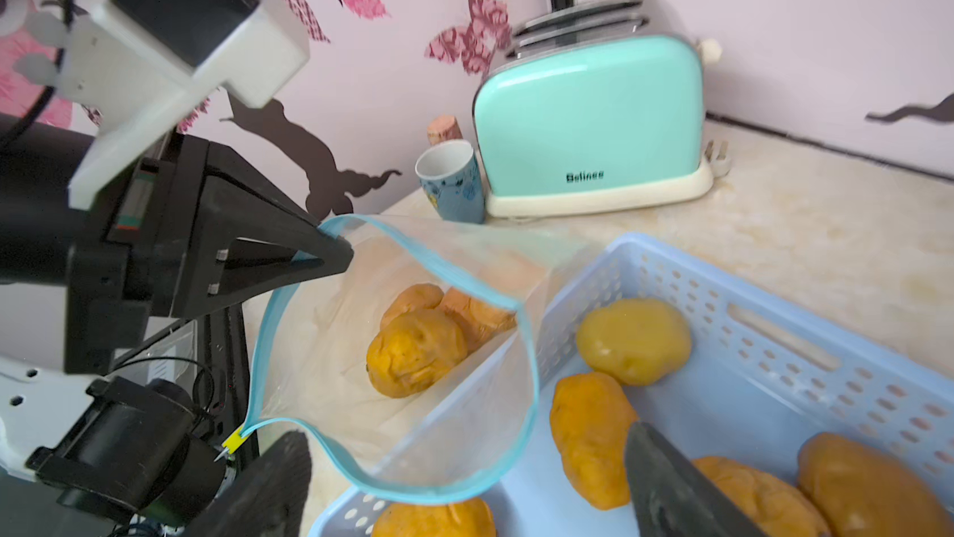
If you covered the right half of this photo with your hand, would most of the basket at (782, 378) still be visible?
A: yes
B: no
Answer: B: no
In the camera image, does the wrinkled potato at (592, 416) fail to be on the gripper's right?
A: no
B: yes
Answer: A: no
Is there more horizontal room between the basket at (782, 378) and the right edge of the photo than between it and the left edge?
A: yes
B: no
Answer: B: no
